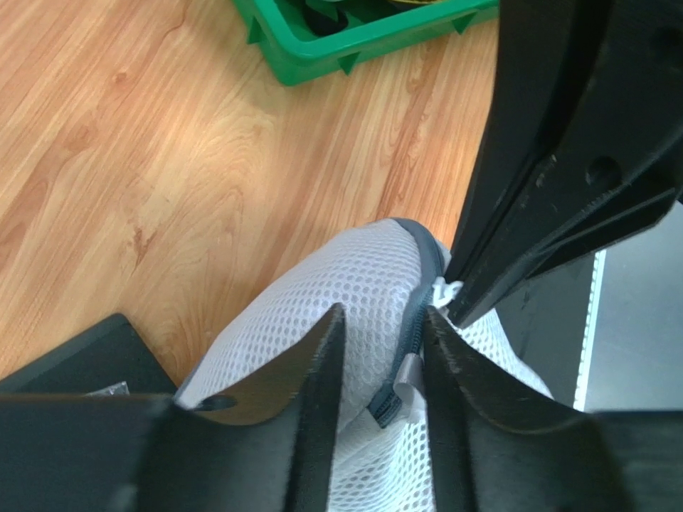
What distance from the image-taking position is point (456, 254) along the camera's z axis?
14.5 centimetres

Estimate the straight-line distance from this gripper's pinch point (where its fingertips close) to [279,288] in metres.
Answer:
0.05

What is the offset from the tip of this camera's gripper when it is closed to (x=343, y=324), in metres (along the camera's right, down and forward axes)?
(-0.013, 0.000, -0.014)

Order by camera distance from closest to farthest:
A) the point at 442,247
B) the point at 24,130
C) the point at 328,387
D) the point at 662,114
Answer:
the point at 662,114 < the point at 328,387 < the point at 442,247 < the point at 24,130

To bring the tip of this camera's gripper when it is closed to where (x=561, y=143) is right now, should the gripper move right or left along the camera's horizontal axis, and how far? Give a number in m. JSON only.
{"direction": "right", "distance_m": 0.037}

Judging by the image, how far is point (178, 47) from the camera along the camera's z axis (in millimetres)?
329

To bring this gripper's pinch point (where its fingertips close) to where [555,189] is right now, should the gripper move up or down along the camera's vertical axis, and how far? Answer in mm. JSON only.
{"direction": "up", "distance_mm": 37}

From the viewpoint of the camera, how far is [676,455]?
0.095 ft

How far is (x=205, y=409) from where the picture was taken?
0.07 meters

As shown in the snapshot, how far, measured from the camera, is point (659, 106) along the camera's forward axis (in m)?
0.08

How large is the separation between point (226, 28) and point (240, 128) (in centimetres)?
7.9

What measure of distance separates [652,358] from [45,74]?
524mm

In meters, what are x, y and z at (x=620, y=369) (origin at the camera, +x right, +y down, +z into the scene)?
(0.248, 0.101, 0.386)

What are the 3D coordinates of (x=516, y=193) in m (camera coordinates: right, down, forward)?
(0.047, -0.017, 0.120)

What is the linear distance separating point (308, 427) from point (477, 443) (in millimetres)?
30

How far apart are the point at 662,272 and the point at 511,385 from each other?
1.481 feet

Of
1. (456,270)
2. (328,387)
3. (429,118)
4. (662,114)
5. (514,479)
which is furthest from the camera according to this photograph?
(429,118)

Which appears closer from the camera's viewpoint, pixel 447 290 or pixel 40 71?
pixel 447 290

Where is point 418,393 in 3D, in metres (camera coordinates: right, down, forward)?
(0.022, 0.039, 0.128)

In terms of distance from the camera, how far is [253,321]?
0.17 m

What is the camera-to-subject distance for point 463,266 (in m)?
0.14

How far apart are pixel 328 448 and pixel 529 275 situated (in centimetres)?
9.3

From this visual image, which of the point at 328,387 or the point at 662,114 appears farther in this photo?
the point at 328,387

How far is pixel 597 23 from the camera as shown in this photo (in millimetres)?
86

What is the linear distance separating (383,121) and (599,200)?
284 mm

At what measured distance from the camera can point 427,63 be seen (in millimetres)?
396

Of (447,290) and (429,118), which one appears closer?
(447,290)
